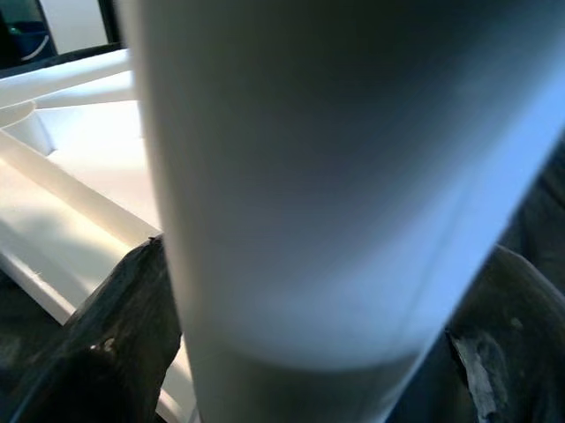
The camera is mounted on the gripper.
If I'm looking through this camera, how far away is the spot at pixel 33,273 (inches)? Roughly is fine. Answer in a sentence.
Along the camera's viewing axis, the spot at pixel 33,273 is 6 inches out.
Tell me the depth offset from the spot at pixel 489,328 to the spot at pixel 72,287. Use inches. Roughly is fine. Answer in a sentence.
Measured from the camera, the spot at pixel 72,287 sits behind the spot at pixel 489,328 by 4 inches.
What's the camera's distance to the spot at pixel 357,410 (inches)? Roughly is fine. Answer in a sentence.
The spot at pixel 357,410 is at a depth of 3 inches.
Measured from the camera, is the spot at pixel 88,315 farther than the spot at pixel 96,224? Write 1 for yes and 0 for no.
0
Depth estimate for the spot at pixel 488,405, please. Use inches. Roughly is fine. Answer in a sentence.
In camera coordinates, the spot at pixel 488,405 has a depth of 3 inches.
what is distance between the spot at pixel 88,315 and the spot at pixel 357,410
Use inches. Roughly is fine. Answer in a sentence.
The spot at pixel 88,315 and the spot at pixel 357,410 are 2 inches apart.
